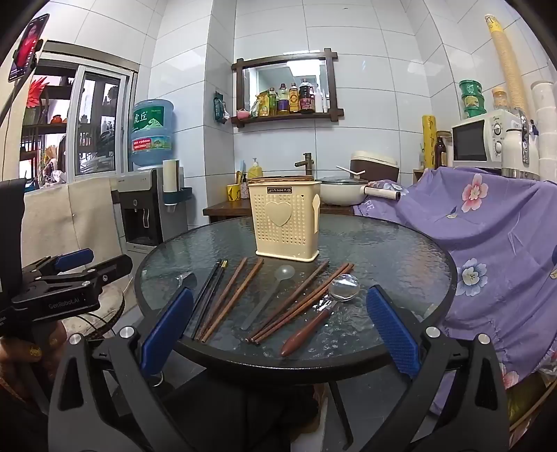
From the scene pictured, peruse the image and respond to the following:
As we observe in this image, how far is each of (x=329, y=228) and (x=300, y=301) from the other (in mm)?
406

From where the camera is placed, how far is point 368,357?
175mm

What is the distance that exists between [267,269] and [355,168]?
0.98 meters

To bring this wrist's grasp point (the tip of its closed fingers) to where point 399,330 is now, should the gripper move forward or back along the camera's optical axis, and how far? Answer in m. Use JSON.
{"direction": "back", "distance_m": 0.058}

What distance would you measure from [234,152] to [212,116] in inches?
14.75

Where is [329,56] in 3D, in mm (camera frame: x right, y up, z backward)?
(367, 1193, -1134)

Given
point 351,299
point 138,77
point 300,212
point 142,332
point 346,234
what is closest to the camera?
point 142,332

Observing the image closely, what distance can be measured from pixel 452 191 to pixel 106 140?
1932 mm

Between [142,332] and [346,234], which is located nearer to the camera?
[142,332]

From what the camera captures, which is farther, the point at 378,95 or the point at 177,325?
the point at 378,95

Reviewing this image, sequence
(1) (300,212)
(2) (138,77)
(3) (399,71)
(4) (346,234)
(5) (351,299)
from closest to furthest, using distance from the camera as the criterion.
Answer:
(5) (351,299)
(1) (300,212)
(4) (346,234)
(2) (138,77)
(3) (399,71)

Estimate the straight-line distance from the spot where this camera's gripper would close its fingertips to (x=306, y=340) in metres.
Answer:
0.13

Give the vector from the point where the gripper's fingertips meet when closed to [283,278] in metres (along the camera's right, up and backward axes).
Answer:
(0.009, -0.055, -0.228)

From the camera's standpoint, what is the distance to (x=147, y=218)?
1.01m

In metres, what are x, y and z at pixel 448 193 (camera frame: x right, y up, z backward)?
(0.799, 0.147, -0.761)

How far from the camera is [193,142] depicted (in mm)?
1132

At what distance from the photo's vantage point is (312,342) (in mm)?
213

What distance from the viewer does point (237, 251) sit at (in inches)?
19.89

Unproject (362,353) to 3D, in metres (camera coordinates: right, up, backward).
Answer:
(0.089, -0.135, -0.183)

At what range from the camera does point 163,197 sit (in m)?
1.01

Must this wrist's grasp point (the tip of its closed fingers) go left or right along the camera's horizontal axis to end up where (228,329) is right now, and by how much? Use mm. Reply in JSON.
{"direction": "left", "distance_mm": 63}

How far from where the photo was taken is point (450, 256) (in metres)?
0.37

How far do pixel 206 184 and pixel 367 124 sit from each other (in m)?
1.12

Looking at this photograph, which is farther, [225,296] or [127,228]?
[127,228]

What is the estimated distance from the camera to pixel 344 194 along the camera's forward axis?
0.98 m

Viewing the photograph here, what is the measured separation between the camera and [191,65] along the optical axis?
1005 millimetres

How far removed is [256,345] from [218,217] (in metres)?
1.01
